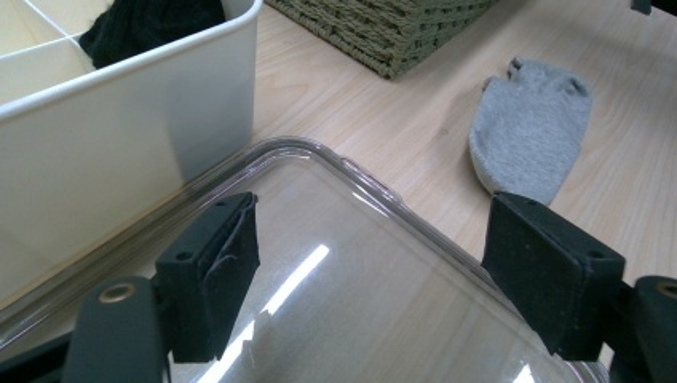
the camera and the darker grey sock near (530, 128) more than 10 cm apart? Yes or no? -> Yes.
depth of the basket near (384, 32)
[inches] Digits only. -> 8.7
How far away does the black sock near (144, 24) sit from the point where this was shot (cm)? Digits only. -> 12.4
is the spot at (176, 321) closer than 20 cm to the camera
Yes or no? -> Yes.
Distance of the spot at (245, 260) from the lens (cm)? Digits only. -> 9.0
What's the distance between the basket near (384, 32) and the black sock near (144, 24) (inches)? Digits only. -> 5.7
